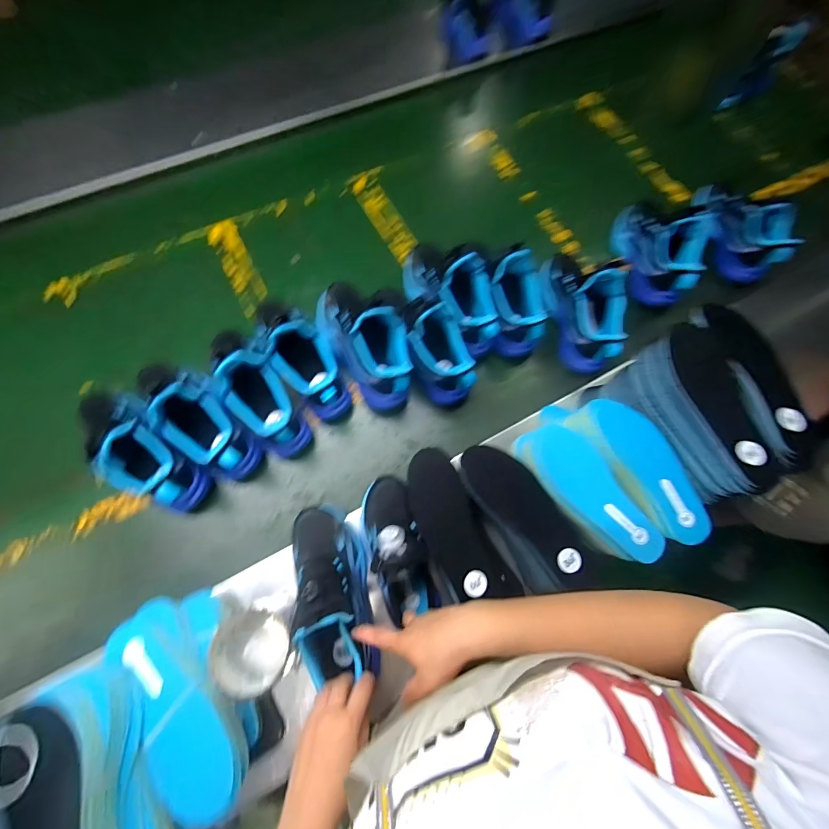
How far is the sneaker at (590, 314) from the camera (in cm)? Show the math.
Edge pixels: (574, 259), (574, 372)
True size across the view ≈ 18.6 cm
Size in pixels = 372 - 259 = 113 px
Focal length ≈ 380 px
Depth = focal length * true size / size in pixels = 380 * 18.6 / 113 = 62.5 cm
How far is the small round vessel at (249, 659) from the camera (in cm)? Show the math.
Edge pixels: (249, 607), (249, 699)
True size across the view ≈ 10.0 cm
Size in pixels = 699 - 607 = 92 px
Depth = focal length * true size / size in pixels = 380 * 10.0 / 92 = 41.3 cm
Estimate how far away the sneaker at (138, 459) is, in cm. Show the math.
Edge pixels: (83, 395), (193, 512)
True size across the view ≈ 21.7 cm
Size in pixels = sqrt((193 - 83)^2 + (512 - 395)^2) = 161 px
Depth = focal length * true size / size in pixels = 380 * 21.7 / 161 = 51.2 cm
